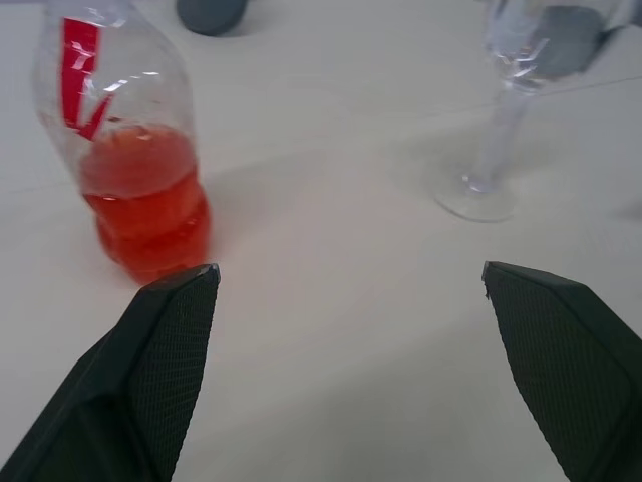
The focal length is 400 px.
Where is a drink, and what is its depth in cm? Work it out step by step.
Position in the image: (141, 188)
Endpoints: (95, 217), (197, 183)
Size in pixels = sqrt((197 - 95)**2 + (217 - 183)**2) = 108 px
True size ~ 5.5 cm
Depth = focal length * true size / size in pixels = 400 * 5.5 / 108 = 20.4 cm
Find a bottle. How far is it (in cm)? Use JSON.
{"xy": [112, 94], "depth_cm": 16.3}
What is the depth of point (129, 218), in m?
0.200
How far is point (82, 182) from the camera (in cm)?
18.4
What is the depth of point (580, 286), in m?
0.076
